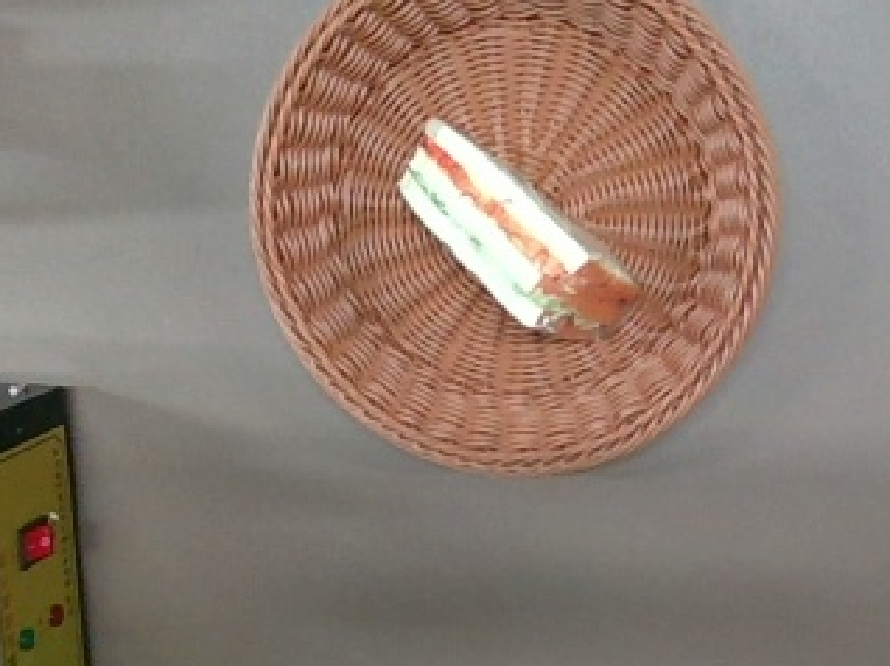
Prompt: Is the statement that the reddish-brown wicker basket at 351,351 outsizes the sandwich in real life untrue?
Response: no

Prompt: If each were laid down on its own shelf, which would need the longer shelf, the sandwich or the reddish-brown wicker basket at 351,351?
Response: the reddish-brown wicker basket

